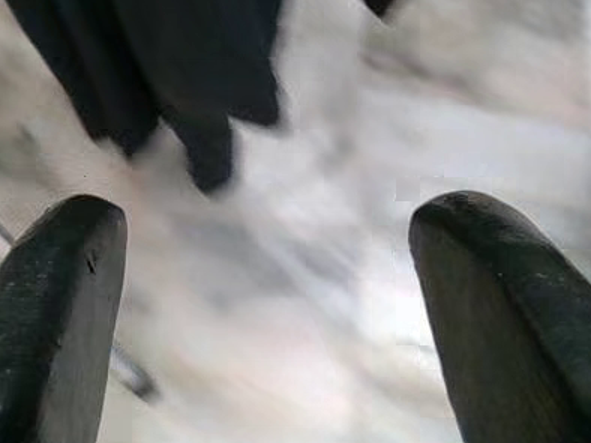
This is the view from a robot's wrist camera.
The camera sees pixel column 285, row 156 at a depth of 87.3 centimeters.
The camera sees pixel column 108, row 275 at a depth of 8.7 centimeters.
The camera sees pixel column 116, row 223 at a depth of 9.4 centimeters.
The camera sees pixel column 531, row 352 at a depth of 6.7 centimeters.
